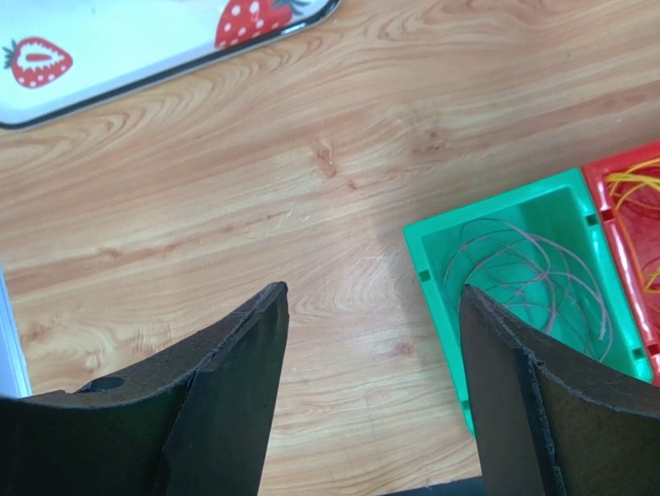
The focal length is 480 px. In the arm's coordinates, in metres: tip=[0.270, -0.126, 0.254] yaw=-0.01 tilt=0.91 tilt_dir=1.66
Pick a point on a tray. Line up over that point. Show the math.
Tray: pixel (99, 34)
Spot straight below the gripper: (413, 269)
Offset right in the image ≈ -0.281 m
Offset up in the image ≈ 0.204 m
Image right, in the arm's axes = (cos(yaw), sin(yaw)) = (cos(-0.01), sin(-0.01)) = (1.000, -0.010)
Image up, in the arm's axes = (-sin(yaw), cos(yaw)) = (0.010, 1.000)
Move = offset right · image right + offset up · image up = -0.281 · (1.000, -0.010) + 0.204 · (0.010, 1.000) = (-0.279, 0.207) m
Target = tip + move = (0.270, -0.126) + (-0.279, 0.207) = (-0.009, 0.081) m
Length of the move = √((-0.279)² + 0.207²) = 0.347 m
Already lined up (within 0.02 m)? 0.347 ≥ 0.02, so no
